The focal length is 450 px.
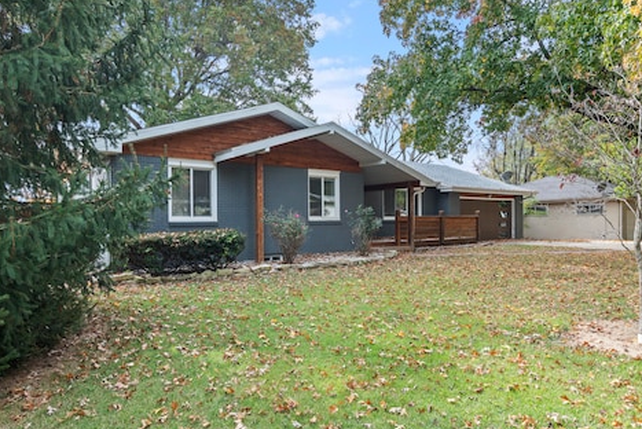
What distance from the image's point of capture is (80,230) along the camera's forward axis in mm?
4222

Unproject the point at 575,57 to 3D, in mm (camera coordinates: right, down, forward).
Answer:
(5010, -3094, 8907)

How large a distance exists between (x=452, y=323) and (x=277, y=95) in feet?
67.3

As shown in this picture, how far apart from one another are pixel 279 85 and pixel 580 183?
57.3ft

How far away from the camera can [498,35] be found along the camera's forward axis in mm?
10701

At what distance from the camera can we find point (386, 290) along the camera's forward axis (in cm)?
864

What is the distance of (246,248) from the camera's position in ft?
41.3

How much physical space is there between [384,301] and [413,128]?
6.14 m

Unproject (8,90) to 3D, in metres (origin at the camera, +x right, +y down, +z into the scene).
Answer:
(-2.85, -1.14, 4.19)

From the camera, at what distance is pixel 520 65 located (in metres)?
10.6

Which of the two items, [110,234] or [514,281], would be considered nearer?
[110,234]

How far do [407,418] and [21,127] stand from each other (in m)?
4.67

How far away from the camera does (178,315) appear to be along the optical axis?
6.77 m

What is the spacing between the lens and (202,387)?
4.31 metres

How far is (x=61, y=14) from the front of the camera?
4500 mm

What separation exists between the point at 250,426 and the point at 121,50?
4.32 metres

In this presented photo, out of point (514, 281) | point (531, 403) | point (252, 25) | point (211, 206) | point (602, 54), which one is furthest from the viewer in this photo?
point (252, 25)

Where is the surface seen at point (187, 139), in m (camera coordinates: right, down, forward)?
(-3.45, -1.93, 11.78)

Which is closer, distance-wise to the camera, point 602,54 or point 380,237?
point 602,54

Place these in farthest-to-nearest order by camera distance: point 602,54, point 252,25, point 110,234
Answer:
point 252,25 → point 602,54 → point 110,234

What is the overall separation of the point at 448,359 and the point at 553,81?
25.3 feet

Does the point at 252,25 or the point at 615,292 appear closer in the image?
the point at 615,292

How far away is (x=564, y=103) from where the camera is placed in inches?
404
